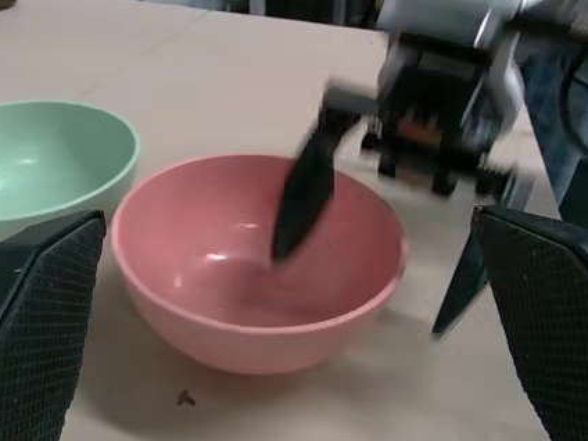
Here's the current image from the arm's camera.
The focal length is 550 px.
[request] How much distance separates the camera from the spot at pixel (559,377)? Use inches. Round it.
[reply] 3 inches
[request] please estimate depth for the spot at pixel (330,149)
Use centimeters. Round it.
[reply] 27 centimeters
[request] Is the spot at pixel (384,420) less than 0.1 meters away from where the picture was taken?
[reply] no
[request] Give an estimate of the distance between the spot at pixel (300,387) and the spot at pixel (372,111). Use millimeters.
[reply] 135 millimeters
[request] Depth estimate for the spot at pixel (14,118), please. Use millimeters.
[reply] 355 millimeters
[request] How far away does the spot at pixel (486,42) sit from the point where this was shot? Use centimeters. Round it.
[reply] 22 centimeters
